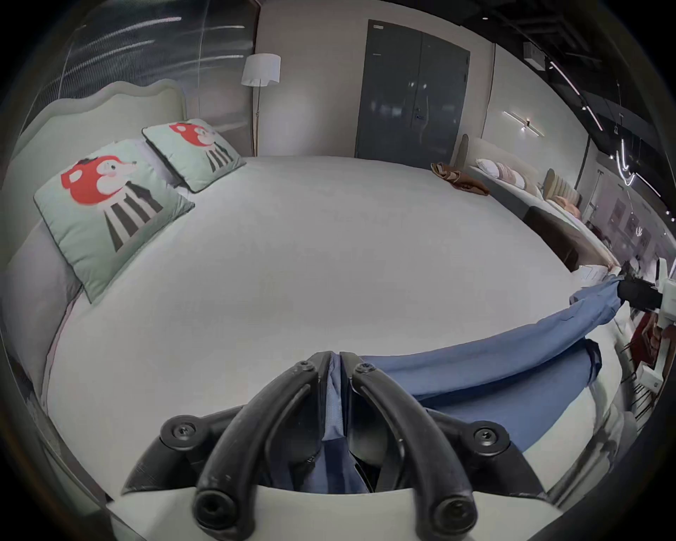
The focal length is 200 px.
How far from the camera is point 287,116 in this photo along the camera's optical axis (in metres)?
2.022

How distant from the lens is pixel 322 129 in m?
2.181

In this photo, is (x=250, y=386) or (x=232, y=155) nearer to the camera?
(x=250, y=386)

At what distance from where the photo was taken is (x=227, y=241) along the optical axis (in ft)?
1.218

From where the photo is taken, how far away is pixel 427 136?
7.349 ft

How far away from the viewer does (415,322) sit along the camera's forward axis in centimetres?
26.5

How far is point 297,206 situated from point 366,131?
2455 millimetres

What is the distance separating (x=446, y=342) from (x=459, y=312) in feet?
0.228

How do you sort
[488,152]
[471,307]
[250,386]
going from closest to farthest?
[250,386] → [471,307] → [488,152]

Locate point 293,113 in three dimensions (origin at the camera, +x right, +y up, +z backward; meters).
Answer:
(-0.568, 1.996, -2.002)

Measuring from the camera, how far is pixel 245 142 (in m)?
1.911

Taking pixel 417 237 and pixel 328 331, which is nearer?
pixel 328 331

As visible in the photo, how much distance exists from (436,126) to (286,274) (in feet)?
10.127

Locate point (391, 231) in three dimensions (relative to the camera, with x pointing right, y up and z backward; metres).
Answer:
(0.122, 0.088, -0.444)

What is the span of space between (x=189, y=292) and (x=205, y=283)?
3.2 cm

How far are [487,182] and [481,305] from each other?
100.28 inches

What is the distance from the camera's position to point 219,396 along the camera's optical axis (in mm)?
167

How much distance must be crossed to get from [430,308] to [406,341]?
77 mm

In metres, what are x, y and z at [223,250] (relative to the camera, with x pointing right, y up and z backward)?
(-0.225, 0.039, -0.350)

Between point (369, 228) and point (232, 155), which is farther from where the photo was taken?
point (232, 155)

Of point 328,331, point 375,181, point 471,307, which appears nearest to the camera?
point 328,331

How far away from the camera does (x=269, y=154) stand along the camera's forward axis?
2340 millimetres

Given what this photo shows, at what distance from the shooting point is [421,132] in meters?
2.208
